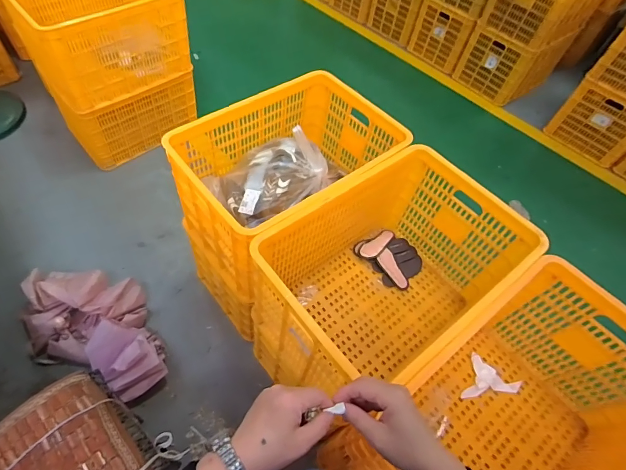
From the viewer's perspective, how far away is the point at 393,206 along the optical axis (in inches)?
47.68

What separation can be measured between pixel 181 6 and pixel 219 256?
1.130m

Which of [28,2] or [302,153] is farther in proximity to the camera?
[28,2]

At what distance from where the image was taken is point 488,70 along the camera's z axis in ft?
8.252

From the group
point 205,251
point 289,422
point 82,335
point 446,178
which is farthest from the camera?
point 82,335

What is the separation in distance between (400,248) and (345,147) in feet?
1.315

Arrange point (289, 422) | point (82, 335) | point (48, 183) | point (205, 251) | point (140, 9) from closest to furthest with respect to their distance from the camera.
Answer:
point (289, 422) < point (205, 251) < point (82, 335) < point (140, 9) < point (48, 183)

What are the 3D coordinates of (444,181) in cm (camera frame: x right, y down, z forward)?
(36.2, -14.8, 106.2)

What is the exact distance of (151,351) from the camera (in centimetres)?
123.1

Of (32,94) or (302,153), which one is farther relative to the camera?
(32,94)

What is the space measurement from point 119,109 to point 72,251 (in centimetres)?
68.2

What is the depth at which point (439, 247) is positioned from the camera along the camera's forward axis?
3.977ft

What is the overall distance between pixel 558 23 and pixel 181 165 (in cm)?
240.7

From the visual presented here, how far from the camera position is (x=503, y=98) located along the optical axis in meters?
2.545

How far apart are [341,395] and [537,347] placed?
3.003ft

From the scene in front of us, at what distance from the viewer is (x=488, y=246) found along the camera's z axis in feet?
3.501

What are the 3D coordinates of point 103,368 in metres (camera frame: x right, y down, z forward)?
(-0.725, 0.461, 1.204)

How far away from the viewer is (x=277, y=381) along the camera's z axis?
1.291 metres

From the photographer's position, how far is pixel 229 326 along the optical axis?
1.447 m

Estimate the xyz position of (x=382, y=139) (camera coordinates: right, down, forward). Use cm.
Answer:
(21.2, -29.8, 116.5)

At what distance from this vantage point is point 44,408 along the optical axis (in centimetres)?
66.6

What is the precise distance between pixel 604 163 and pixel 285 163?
2.247 m

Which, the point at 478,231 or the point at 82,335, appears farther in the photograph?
the point at 82,335
